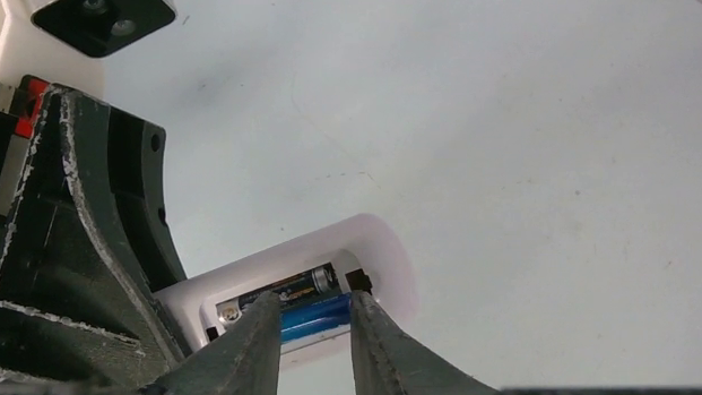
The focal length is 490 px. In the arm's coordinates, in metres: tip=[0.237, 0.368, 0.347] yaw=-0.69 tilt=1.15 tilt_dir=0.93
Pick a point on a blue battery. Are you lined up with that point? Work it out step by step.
Blue battery: pixel (304, 321)
Going straight down, the gripper lands at: (321, 305)
Error right in the image ≈ -0.006 m
Error up in the image ≈ -0.006 m
Image right, in the arm's axes = (cos(yaw), sin(yaw)) = (cos(-0.69), sin(-0.69)) = (0.771, -0.637)
Image up, in the arm's axes = (-sin(yaw), cos(yaw)) = (0.637, 0.771)
Move = error right * image right + error up * image up = -0.006 * (0.771, -0.637) + (-0.006) * (0.637, 0.771) = (-0.008, -0.001) m
New position = tip + move = (0.237, 0.368) + (-0.008, -0.001) = (0.229, 0.367) m
Distance to move = sqrt((-0.008)^2 + (-0.001)^2) = 0.008 m
Lined up (within 0.02 m)? 0.008 < 0.02, so yes
